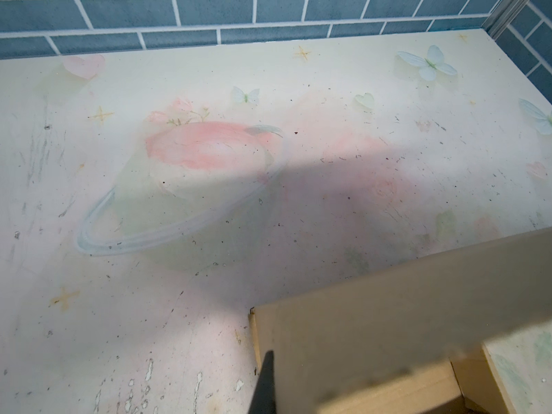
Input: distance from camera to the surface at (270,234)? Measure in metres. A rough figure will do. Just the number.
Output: 0.28
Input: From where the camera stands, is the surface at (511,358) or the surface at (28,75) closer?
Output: surface at (511,358)
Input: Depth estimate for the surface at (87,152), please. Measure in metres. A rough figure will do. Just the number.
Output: 0.29
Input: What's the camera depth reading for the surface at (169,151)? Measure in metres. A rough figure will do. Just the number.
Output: 0.31
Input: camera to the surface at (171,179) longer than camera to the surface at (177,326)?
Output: Yes.
